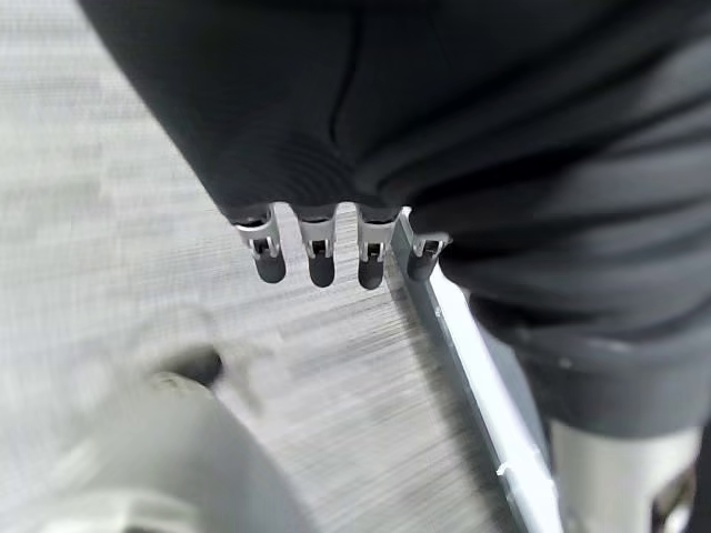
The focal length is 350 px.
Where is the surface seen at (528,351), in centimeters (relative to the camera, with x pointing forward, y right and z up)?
(7.8, 3.7, -1.5)

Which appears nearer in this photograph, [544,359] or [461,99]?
[461,99]

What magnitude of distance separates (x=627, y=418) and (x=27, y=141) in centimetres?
75.6

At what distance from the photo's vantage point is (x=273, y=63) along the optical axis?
0.186 feet

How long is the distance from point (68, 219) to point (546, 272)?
67.0 centimetres

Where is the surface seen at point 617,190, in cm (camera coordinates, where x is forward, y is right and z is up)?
(5.2, 3.7, 1.4)

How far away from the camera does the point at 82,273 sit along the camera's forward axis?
52.1 cm

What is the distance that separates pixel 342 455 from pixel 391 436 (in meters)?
0.098

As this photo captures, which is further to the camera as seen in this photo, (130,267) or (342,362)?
(342,362)

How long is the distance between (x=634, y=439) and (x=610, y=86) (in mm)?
73

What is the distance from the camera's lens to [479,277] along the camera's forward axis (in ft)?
0.248

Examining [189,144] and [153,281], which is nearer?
[189,144]

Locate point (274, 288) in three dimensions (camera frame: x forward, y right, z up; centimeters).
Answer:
(61.1, -15.7, -0.3)

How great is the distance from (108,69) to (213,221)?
29.4 centimetres

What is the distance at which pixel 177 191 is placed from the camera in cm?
57.8

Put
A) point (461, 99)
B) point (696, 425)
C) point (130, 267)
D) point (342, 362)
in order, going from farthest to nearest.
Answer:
point (342, 362), point (130, 267), point (696, 425), point (461, 99)

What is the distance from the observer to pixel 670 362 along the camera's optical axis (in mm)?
65

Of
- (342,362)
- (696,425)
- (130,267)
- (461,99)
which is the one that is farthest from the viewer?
(342,362)

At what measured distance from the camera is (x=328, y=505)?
60.2 centimetres

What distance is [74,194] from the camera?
530 millimetres

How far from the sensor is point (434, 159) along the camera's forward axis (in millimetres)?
66

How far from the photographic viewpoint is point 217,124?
7.0 centimetres
